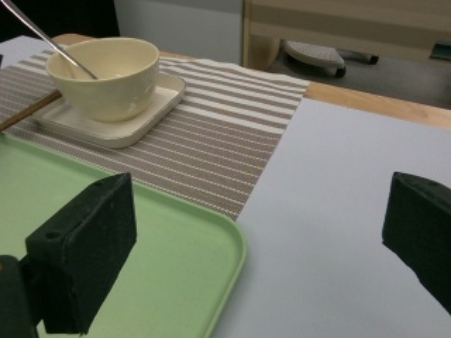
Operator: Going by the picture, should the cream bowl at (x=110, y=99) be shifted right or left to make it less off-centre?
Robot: right
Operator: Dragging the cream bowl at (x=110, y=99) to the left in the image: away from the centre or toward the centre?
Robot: away from the centre
